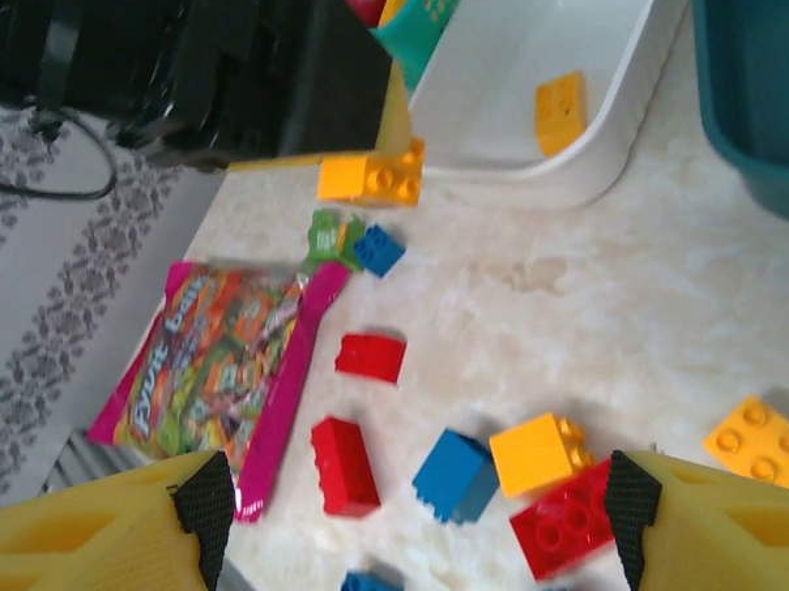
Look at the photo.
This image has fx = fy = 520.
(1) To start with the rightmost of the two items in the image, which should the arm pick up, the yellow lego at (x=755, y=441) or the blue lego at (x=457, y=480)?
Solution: The yellow lego
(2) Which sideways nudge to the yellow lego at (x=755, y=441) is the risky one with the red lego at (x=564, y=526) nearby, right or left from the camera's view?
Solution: Left
